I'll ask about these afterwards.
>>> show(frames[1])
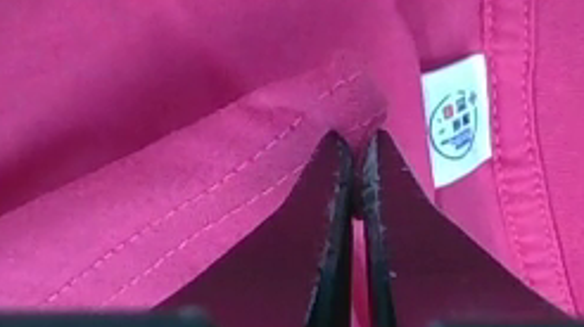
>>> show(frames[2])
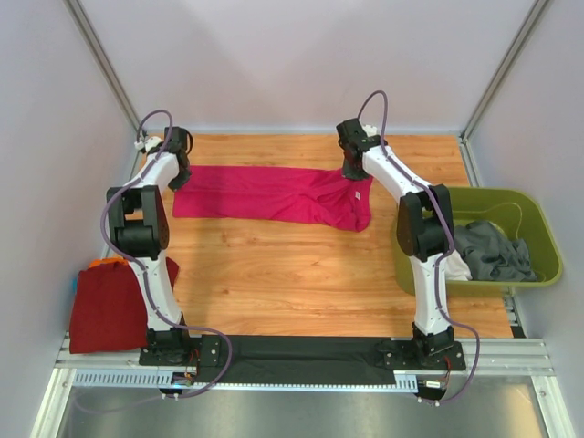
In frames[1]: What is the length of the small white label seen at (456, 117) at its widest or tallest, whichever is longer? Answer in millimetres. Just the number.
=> 26
